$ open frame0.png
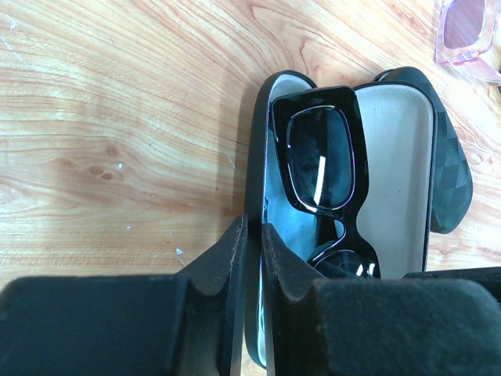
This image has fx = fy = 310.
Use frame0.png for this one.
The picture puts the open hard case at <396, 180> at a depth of 168 mm.
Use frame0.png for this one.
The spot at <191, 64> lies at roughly 152 mm from the camera.
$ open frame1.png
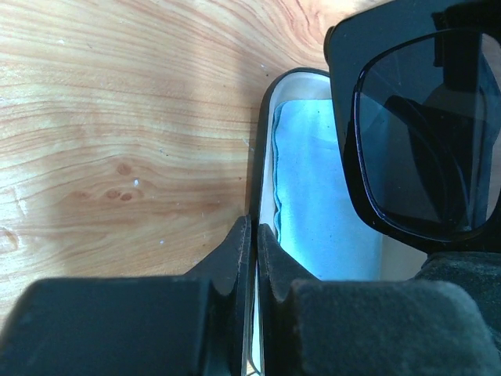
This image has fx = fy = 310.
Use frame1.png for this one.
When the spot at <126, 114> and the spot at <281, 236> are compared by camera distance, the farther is the spot at <281, 236>.
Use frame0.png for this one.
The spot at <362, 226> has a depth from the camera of 169 mm.
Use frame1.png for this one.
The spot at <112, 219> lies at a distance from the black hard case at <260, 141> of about 76 mm.
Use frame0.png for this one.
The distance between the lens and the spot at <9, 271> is 118 mm.
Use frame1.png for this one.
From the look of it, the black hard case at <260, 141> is 153 mm from the camera.
